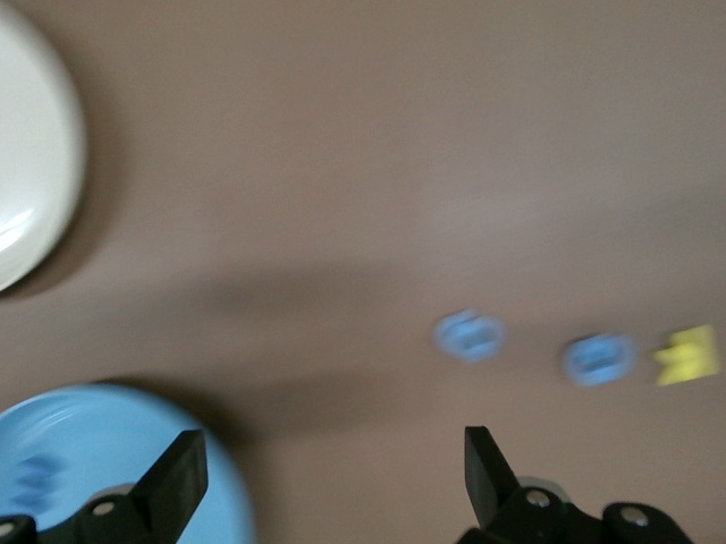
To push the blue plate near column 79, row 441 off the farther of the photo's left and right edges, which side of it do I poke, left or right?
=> left
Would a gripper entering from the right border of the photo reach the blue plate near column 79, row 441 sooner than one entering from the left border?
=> no
